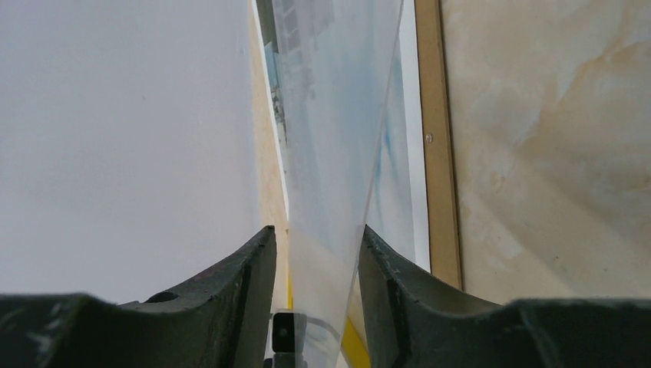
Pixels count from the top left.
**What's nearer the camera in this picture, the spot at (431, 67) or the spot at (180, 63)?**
spot at (431, 67)

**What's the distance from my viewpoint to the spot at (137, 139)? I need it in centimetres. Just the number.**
55.4

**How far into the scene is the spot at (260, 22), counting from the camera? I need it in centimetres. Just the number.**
40.9

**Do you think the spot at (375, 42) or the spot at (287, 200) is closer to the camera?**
spot at (375, 42)

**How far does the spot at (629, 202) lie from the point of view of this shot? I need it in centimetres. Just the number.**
10.5

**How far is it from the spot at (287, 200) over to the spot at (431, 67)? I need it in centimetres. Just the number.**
33.4

